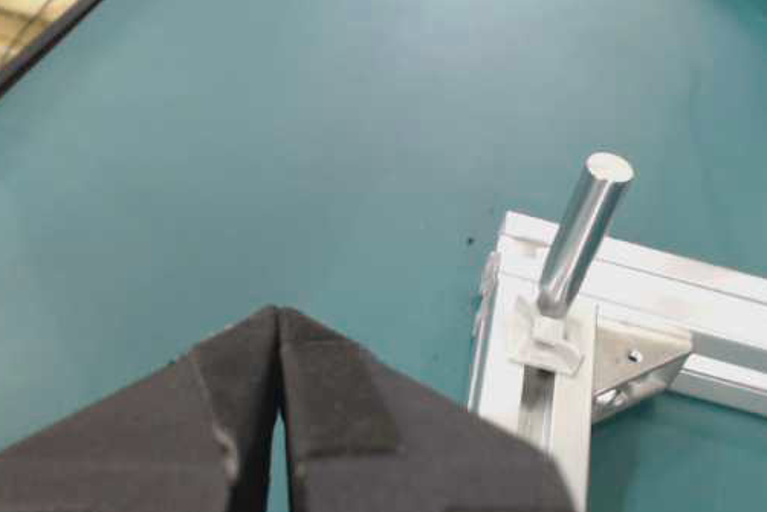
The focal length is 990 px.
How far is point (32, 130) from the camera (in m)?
0.352
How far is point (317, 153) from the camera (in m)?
0.363
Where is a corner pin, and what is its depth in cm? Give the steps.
Position in the image: (582, 237)
Edges: (559, 226), (600, 244)
Span in pixels = √((600 - 559)² + (244 - 226)²) = 45 px
Real span ≈ 1.1 cm
Distance = focal length × real span / span in pixels = 990 × 1.1 / 45 = 24.2 cm
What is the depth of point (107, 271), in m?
0.311
